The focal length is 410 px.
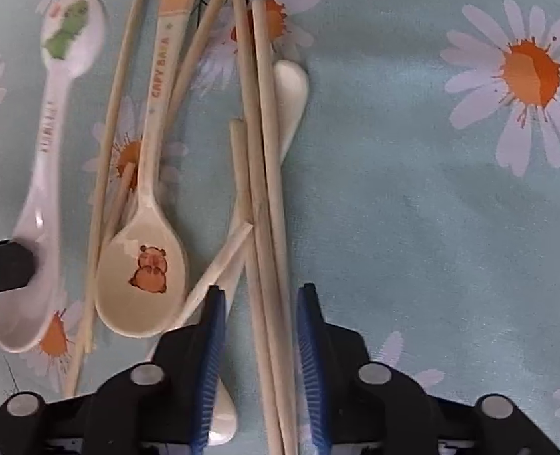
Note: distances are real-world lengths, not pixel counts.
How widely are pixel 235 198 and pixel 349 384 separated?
8.5 cm

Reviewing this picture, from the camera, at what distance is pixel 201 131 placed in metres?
0.150

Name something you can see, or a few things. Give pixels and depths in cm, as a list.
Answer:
- cream spoon (287, 102): 13.5 cm
- daisy tablecloth (494, 223): 11.9 cm
- beige capybara spoon (146, 236): 15.6 cm

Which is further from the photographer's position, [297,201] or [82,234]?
[82,234]

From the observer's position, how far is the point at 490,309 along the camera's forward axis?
0.120 metres

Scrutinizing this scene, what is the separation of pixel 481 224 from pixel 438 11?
2.90 inches

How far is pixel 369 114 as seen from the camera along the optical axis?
130 millimetres

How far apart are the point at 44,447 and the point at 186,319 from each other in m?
0.090

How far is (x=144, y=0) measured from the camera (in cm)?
15.7

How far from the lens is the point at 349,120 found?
0.132 meters

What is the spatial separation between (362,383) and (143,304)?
10.3cm

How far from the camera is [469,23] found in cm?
11.6

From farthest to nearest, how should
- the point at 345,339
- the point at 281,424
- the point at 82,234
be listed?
the point at 82,234 → the point at 281,424 → the point at 345,339

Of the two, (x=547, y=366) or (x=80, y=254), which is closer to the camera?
(x=547, y=366)

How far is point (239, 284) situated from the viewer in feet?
0.487

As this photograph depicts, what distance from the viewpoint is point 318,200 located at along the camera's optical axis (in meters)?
0.137

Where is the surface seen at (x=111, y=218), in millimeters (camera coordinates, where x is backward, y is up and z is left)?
(-163, 3, 71)

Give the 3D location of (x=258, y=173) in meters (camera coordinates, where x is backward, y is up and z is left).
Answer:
(-0.138, 0.018, 0.007)
